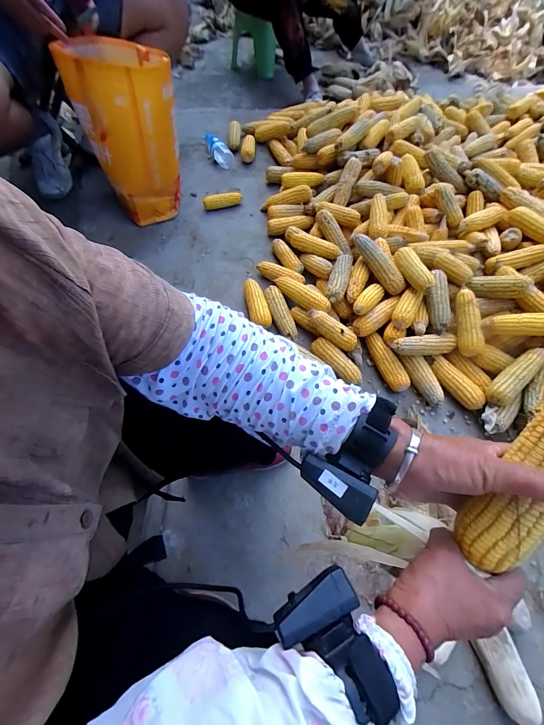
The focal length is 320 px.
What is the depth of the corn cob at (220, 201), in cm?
112.2
